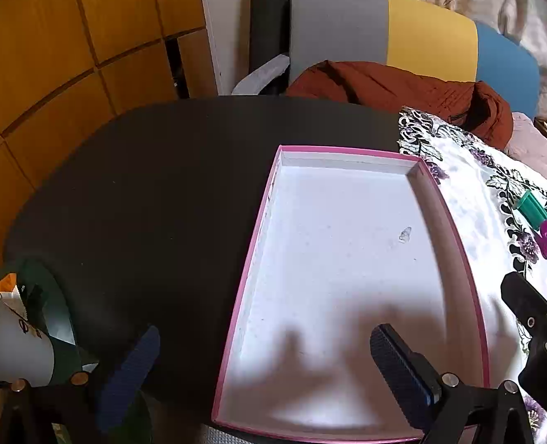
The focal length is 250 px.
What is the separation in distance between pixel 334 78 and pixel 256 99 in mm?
389

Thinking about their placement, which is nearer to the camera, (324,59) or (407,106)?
(407,106)

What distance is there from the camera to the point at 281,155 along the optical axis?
12.45 inches

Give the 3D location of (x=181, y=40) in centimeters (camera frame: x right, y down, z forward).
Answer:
(-40.1, -85.3, 88.7)

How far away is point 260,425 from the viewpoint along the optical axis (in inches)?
5.14

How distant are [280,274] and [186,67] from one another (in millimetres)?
1172

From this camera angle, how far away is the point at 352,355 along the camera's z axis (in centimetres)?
16.2

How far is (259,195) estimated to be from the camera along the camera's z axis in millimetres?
292

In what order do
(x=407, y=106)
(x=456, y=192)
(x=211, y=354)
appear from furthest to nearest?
1. (x=407, y=106)
2. (x=456, y=192)
3. (x=211, y=354)

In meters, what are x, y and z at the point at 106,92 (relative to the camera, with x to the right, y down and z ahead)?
(-0.545, -0.456, 0.630)

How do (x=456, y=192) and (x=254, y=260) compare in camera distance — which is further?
(x=456, y=192)

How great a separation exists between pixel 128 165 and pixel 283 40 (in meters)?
0.917

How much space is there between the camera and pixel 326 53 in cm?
82.4

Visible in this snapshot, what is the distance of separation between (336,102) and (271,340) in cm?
46.8

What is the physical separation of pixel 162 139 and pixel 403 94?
2.166ft

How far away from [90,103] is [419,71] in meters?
1.153

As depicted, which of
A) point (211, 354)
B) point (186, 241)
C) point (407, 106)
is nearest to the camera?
point (211, 354)

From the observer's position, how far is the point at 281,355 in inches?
6.61

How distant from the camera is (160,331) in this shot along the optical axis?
189 millimetres

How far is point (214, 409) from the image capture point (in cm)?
11.8

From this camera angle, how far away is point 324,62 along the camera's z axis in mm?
760

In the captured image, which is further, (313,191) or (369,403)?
(313,191)

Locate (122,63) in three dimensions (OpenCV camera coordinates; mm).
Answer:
(-519, -585, 648)
